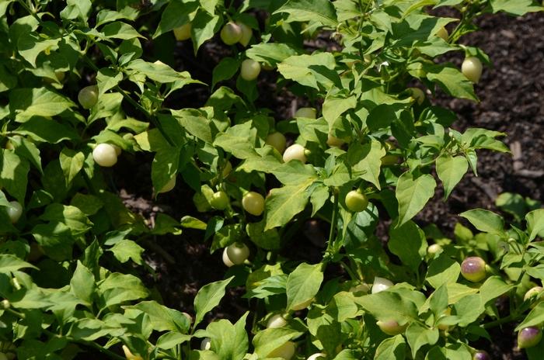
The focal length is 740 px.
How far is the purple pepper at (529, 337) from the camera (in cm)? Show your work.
Edge pixels: (517, 337), (542, 337)
Physical size ≈ 9.2 cm
Size in the image = 542 − 517 = 25 px
Distance from the camera = focal length × physical size / size in the image = 740 × 9.2 / 25 = 272.3 cm
